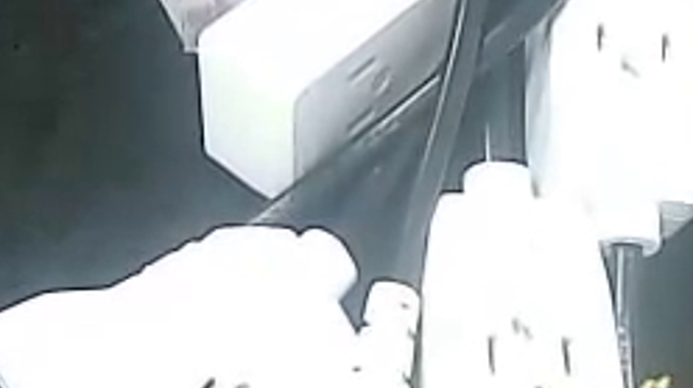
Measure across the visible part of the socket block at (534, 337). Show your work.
Physical span ~ 3.1 cm
Edges: (423, 337), (616, 337)
Apparent span = 616 - 423 = 193 px
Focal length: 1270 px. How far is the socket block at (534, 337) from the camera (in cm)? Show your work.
Distance from the camera = focal length * physical span / apparent span = 1270 * 3.1 / 193 = 20.4 cm
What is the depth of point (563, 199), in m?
0.216
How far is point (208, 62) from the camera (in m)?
0.205
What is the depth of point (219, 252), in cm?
19.6
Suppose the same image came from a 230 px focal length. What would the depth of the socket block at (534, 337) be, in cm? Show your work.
Distance from the camera = focal length * physical span / apparent span = 230 * 3.1 / 193 = 3.7 cm
